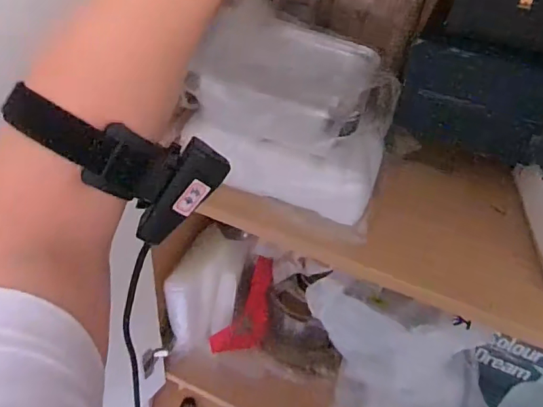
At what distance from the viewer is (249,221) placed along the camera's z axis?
1.534 feet

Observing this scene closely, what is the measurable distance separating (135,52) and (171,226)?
0.108m

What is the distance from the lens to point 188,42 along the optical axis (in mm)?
256

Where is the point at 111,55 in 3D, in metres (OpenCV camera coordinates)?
(-0.082, -0.075, 0.240)

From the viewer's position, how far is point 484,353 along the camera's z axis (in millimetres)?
652

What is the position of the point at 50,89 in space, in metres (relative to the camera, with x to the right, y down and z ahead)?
(-0.110, -0.057, 0.236)

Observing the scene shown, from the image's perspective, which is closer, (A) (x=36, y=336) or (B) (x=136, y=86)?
(A) (x=36, y=336)

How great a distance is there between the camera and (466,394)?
0.609 m

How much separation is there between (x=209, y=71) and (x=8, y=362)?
0.312m

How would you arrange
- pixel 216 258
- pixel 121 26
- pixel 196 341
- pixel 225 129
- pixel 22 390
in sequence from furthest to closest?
1. pixel 196 341
2. pixel 216 258
3. pixel 225 129
4. pixel 121 26
5. pixel 22 390

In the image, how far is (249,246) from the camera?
0.679 metres

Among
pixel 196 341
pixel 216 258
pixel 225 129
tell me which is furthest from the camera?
pixel 196 341

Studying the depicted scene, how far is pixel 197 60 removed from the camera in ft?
1.468

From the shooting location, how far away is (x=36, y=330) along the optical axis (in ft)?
0.737

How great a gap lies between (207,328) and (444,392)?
35.6 cm

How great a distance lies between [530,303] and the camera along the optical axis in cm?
44.1

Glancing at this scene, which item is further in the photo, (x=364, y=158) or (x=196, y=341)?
(x=196, y=341)

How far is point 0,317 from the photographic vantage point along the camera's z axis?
0.729 feet

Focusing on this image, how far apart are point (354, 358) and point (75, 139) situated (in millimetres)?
498

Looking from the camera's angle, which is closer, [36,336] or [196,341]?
[36,336]

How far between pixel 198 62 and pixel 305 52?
11.6cm

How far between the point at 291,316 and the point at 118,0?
563 millimetres

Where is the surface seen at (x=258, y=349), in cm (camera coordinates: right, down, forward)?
(-2.0, 22.9, 74.1)
